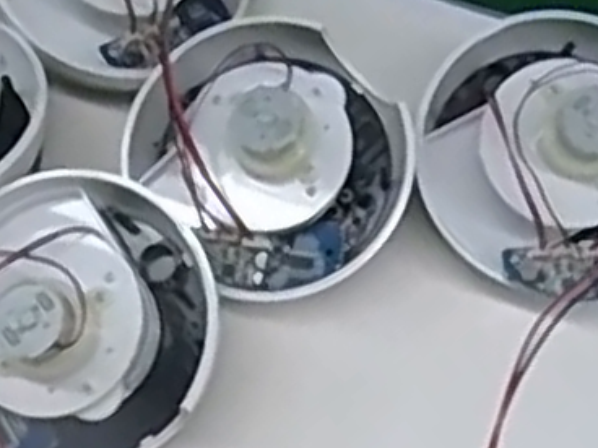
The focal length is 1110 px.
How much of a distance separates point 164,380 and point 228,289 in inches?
1.57

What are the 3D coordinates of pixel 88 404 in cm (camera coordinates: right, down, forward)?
(-6.9, 5.9, 36.3)

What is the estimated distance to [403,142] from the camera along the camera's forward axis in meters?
0.422

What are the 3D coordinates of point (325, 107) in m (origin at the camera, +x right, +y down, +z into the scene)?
(0.010, -0.043, 0.406)

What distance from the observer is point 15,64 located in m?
0.444

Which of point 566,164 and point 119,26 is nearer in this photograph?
point 566,164

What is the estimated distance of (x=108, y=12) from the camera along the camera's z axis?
17.46 inches

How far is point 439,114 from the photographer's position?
43.7 cm

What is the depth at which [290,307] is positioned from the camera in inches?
16.08

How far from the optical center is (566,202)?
1.328 ft

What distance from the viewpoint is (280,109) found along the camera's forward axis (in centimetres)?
38.2

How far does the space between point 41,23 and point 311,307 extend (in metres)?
0.162

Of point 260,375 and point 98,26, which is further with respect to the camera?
point 98,26

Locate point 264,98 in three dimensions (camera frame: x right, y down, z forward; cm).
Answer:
(-1.2, -4.3, 38.3)

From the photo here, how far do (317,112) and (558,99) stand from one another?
87mm

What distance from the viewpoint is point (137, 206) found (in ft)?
1.312

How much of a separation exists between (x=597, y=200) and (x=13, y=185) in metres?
0.210

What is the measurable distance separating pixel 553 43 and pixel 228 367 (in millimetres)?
178

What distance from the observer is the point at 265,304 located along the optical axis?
40.7 cm

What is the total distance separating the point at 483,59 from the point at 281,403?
15.5cm
